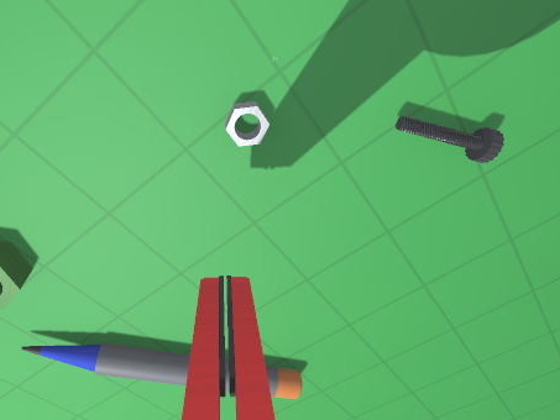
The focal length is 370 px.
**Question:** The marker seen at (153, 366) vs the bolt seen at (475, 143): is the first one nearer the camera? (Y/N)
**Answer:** N

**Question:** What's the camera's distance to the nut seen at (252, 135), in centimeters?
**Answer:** Roughly 12.9 cm.

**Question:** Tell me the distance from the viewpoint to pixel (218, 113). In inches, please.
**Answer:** Around 5.0 in.

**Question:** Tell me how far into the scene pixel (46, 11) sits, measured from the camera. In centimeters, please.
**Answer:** Depth: 10.3 cm.

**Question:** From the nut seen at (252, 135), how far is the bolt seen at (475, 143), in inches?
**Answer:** They're about 3.1 in apart.

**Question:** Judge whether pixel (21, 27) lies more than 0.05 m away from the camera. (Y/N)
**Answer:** Y

